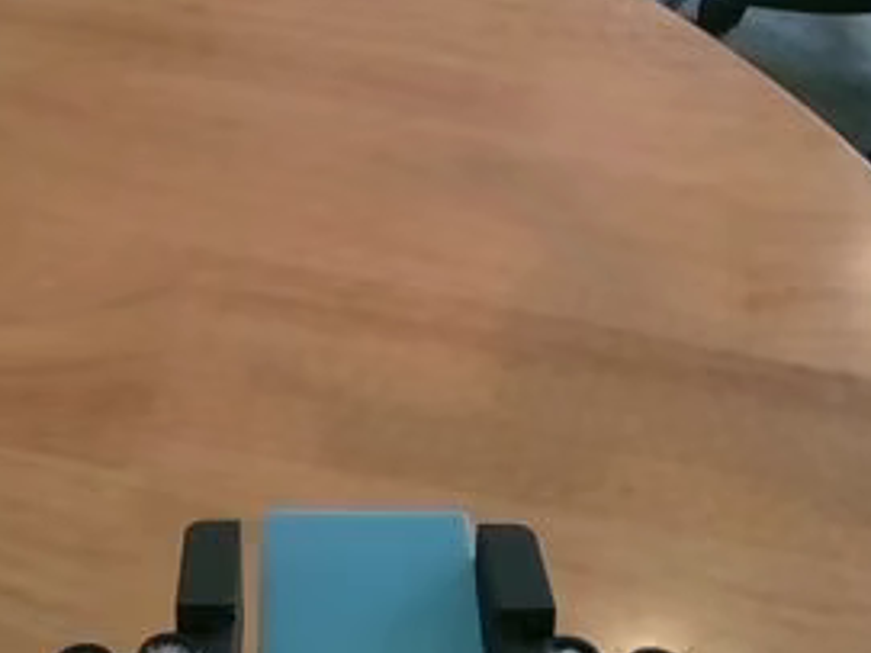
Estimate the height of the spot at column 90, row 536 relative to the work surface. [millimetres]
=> It's 0 mm up.
